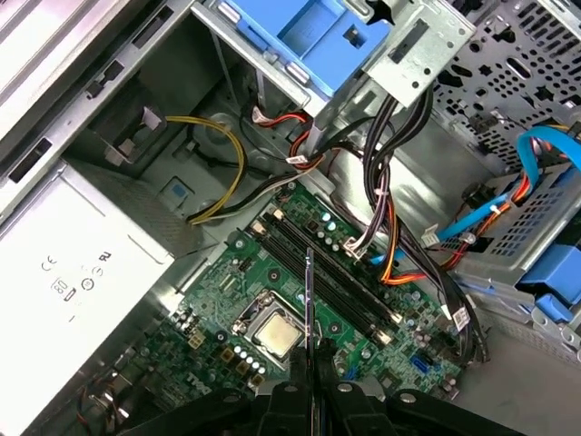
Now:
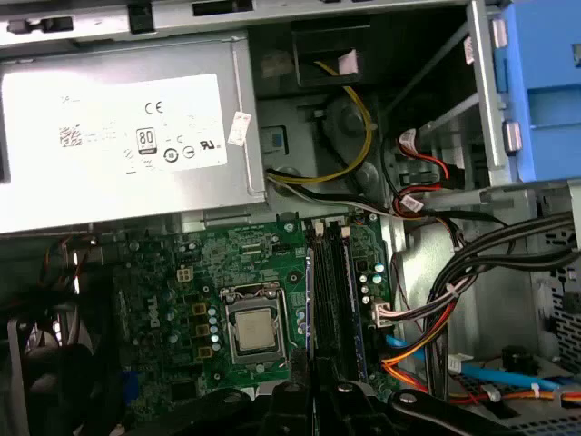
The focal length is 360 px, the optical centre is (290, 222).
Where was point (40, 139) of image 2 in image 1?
out of view
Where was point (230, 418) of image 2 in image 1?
on the gripper
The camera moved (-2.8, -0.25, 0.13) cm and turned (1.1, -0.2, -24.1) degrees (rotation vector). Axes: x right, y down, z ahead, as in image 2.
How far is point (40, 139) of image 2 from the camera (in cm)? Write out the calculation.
Same point in image 1: out of view, so can't triangulate
Depth by eye: about 18.5 cm
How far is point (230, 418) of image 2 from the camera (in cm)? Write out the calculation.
Same point in image 1: it moves with the camera, so can't triangulate
Depth by eye: about 9.3 cm
